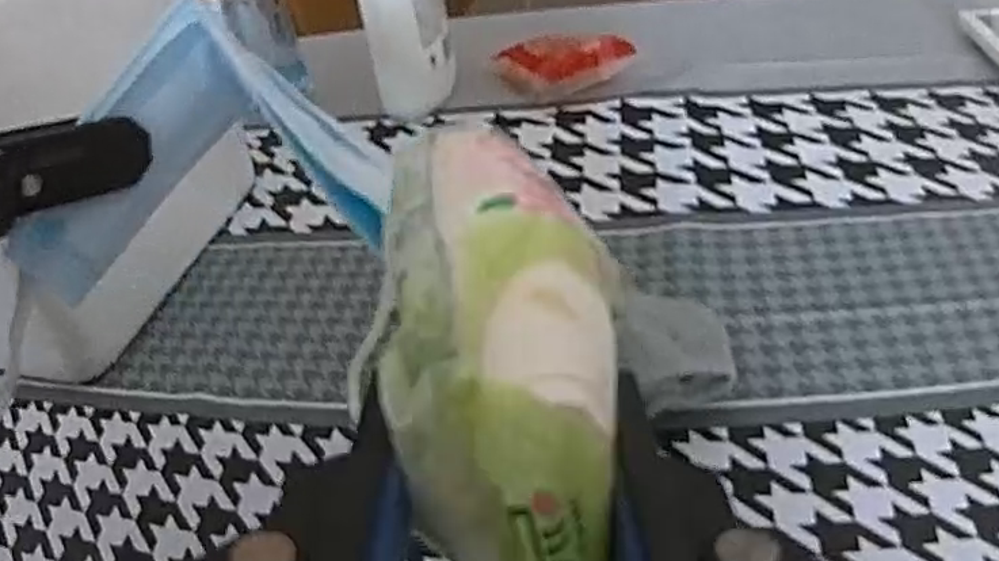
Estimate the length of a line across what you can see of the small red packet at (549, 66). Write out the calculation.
Actual size ≈ 8.3 cm
Endpoints: (492, 66), (625, 66)
Size in the image = 625 − 492 = 133 px
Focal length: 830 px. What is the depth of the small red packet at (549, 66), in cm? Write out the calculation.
Depth = focal length × actual size / size in the image = 830 × 8.3 / 133 = 51.8 cm
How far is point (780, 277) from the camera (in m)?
0.318
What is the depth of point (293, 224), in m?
0.409
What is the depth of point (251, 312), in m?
0.350
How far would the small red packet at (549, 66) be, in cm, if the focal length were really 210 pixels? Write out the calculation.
Depth = focal length × actual size / size in the image = 210 × 8.3 / 133 = 13.1 cm
